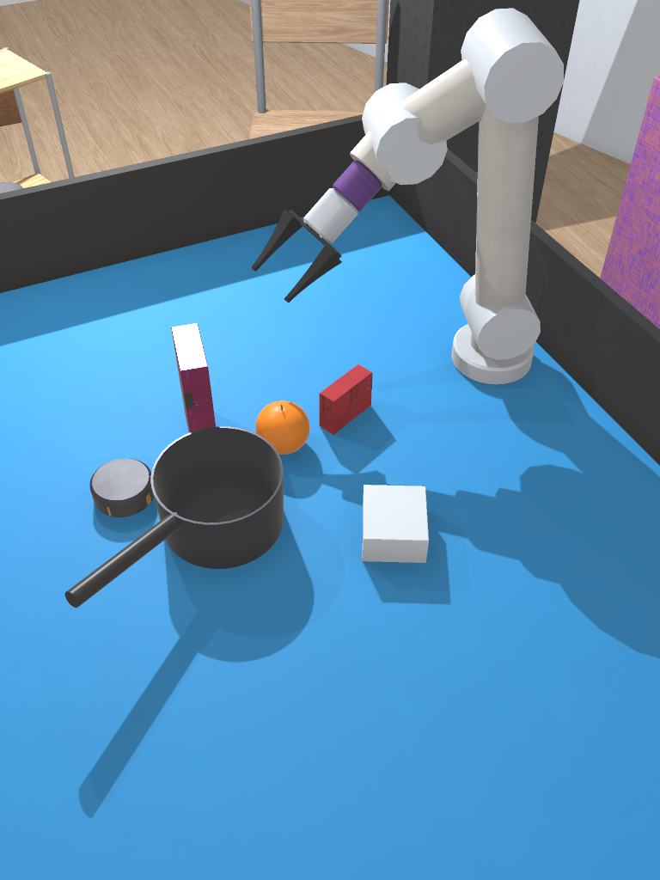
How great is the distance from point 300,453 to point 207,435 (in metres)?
0.156

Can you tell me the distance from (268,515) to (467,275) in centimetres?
70.6

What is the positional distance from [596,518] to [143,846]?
2.312 feet

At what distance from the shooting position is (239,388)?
137.7 centimetres

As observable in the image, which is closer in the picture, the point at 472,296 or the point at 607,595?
the point at 607,595

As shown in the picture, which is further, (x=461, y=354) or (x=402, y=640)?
(x=461, y=354)

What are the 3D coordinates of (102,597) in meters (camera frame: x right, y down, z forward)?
(-0.287, 0.199, 1.104)

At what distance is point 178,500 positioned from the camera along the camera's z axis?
3.972ft

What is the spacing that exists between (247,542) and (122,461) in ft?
0.781

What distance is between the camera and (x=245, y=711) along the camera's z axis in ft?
3.273

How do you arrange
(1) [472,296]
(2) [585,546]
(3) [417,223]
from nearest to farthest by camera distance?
(2) [585,546]
(1) [472,296]
(3) [417,223]

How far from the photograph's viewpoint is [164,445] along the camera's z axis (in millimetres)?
1290

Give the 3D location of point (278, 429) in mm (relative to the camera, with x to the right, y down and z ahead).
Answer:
(-72, -15, 1227)

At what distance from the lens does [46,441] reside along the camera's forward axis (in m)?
1.295

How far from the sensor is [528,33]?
3.360 ft

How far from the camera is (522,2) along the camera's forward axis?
2.603m

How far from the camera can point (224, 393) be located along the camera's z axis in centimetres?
137.0
